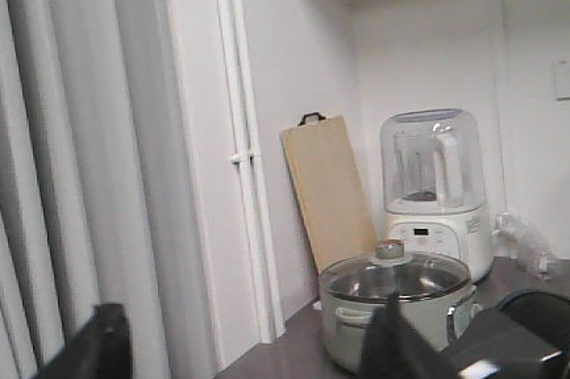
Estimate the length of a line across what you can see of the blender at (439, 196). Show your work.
Real size: about 20.5 cm
Endpoints: (383, 202), (483, 193)
Size in pixels = sqrt((483 - 383)^2 + (202 - 193)^2) = 100 px
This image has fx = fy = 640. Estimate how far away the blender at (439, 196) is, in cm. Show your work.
Distance from the camera = focal length * real size / size in pixels = 640 * 20.5 / 100 = 131.2 cm
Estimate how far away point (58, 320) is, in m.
0.835
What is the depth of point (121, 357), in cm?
9.5
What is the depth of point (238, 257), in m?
1.141
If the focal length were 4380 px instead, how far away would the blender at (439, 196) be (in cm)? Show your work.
Distance from the camera = focal length * real size / size in pixels = 4380 * 20.5 / 100 = 897.9 cm
